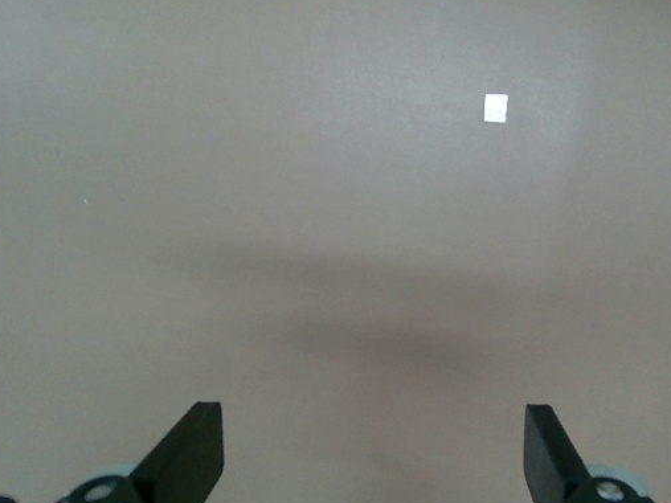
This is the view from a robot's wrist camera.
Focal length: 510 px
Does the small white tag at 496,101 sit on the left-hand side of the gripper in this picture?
Nope.
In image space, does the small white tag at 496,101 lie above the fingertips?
Yep.
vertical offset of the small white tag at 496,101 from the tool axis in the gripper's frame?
6.1in up.
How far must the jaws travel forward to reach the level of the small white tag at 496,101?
Approximately 16.0in.
